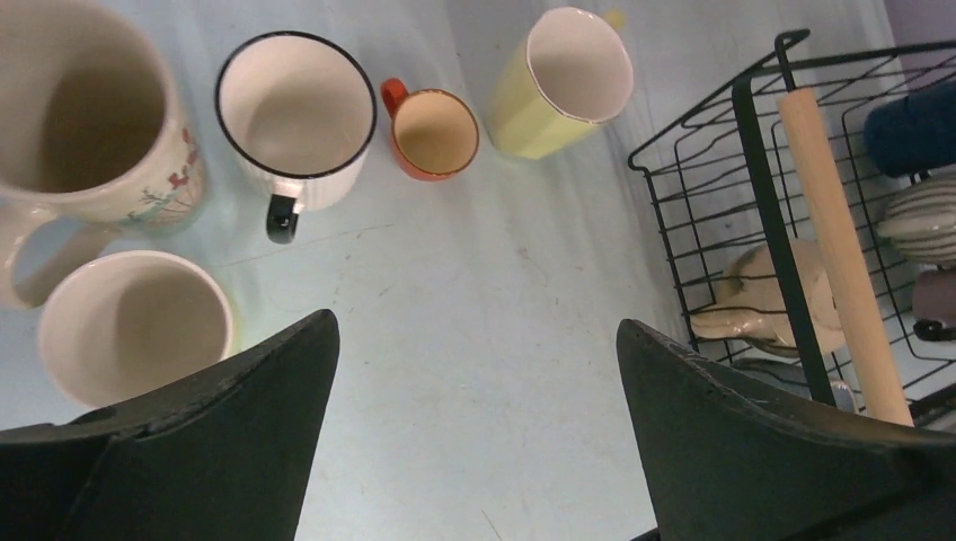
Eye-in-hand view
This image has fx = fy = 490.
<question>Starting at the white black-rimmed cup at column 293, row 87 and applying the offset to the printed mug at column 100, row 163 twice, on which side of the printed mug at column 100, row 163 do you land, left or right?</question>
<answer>left</answer>
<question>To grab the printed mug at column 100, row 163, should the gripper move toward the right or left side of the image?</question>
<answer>left</answer>
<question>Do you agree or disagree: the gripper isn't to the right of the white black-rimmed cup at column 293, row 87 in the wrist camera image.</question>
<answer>disagree</answer>
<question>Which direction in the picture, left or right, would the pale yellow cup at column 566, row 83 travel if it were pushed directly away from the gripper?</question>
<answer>right</answer>
